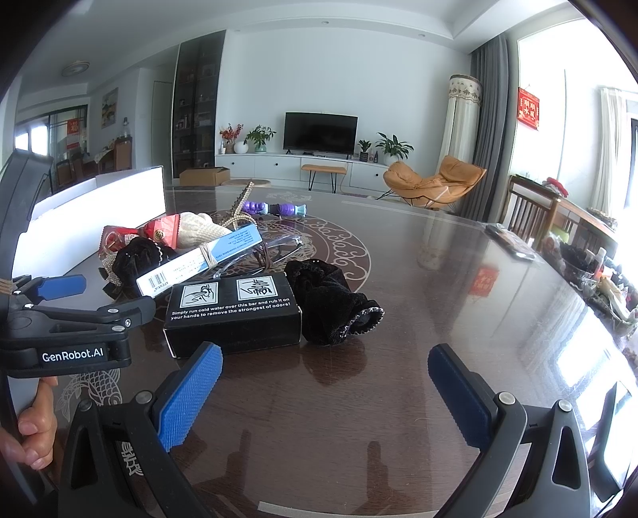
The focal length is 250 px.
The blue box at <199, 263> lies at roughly 0.2 meters from the camera.
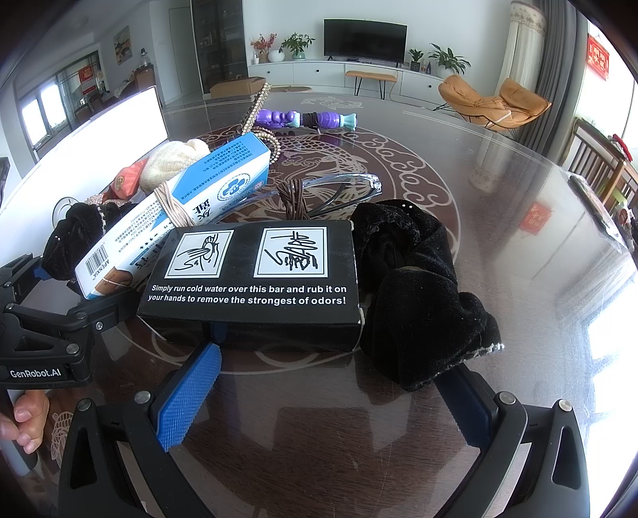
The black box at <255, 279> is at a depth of 0.1 meters.
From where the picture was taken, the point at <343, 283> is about 0.1 meters away.
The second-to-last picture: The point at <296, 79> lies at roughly 2.3 meters from the camera.
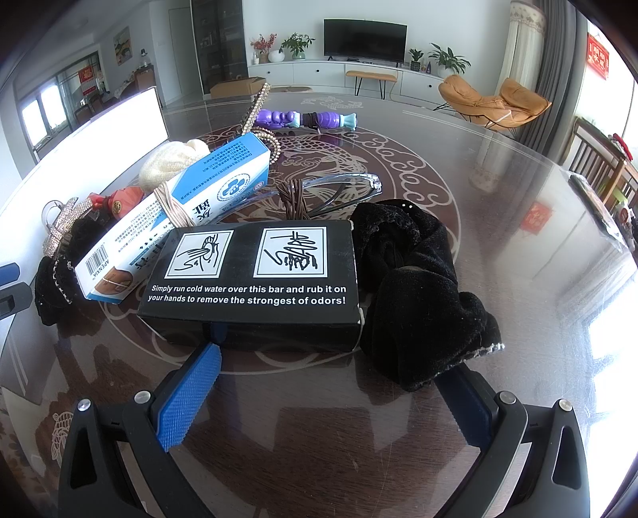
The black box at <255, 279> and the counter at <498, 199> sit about 0.2 meters from each other.
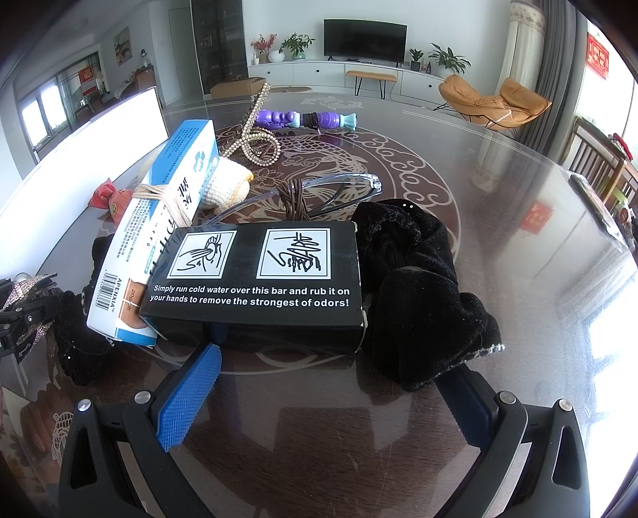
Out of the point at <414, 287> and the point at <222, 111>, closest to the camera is the point at <414, 287>.
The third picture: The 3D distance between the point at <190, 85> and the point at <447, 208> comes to 4.2 meters.
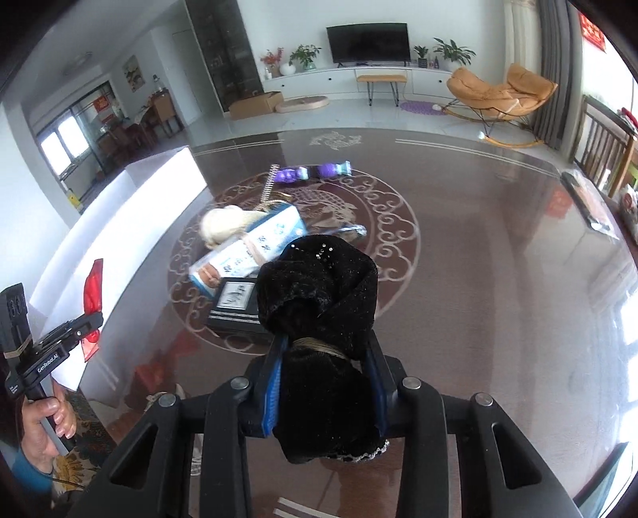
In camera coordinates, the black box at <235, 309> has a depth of 0.2 meters.
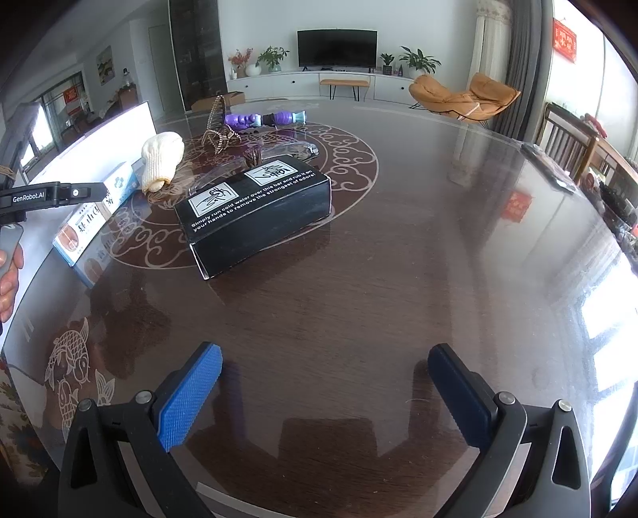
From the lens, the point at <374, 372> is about 0.1 meters away.
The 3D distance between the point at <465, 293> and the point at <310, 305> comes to 0.1 meters.
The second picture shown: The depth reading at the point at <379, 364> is 0.1 meters.
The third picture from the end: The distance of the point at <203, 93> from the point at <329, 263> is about 3.9 meters.
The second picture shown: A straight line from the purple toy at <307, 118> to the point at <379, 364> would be 0.3 meters long.
